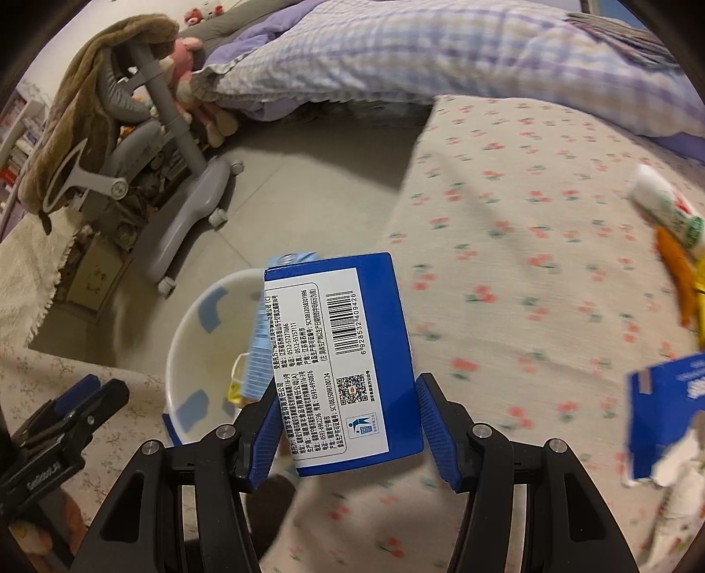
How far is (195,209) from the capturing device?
0.801 meters

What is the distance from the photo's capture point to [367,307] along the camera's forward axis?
0.361ft

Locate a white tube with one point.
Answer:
(665,206)

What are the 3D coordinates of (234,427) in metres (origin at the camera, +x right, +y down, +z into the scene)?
(-0.038, 0.037, 0.075)

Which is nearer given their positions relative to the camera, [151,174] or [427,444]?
[427,444]

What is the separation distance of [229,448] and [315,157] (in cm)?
93.7

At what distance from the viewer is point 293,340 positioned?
0.104 m

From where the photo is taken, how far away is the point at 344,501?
13.4 cm

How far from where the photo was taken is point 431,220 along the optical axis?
0.189 metres

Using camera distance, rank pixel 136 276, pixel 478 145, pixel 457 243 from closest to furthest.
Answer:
1. pixel 457 243
2. pixel 478 145
3. pixel 136 276

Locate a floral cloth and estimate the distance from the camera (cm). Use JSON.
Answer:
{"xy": [529, 221], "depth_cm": 15.1}

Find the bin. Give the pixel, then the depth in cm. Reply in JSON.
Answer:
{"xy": [185, 335], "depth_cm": 24.5}

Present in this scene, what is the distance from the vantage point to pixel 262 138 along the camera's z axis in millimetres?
1055

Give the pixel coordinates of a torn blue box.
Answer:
[661,410]

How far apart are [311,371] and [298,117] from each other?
122.6cm

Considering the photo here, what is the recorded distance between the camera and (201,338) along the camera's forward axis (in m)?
0.264

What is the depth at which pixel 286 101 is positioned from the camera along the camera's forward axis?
0.678 metres

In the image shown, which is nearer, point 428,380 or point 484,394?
point 428,380

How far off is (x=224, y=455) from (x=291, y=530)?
130mm

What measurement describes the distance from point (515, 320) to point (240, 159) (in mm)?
1305

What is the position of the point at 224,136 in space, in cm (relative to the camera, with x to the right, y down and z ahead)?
(-68.7, -92.1, 110.6)
